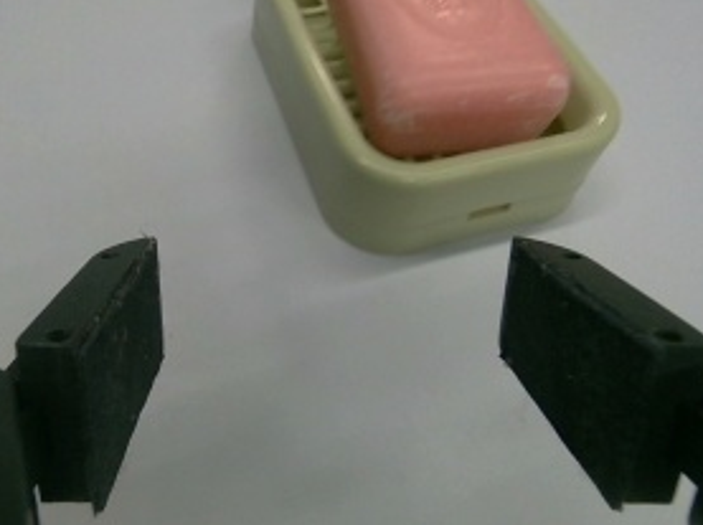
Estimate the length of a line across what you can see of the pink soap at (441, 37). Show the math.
True size ≈ 5.3 cm
Edges: (349, 61), (533, 15)
Size in the image = √((533 − 349)² + (61 − 15)²) = 190 px
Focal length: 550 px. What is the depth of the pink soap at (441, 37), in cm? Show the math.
Depth = focal length × true size ÷ size in the image = 550 × 5.3 ÷ 190 = 15.3 cm
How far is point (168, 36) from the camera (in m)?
0.215
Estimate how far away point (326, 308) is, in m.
0.156
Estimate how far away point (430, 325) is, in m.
0.154
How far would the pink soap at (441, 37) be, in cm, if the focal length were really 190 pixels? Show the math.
Depth = focal length × true size ÷ size in the image = 190 × 5.3 ÷ 190 = 5.3 cm
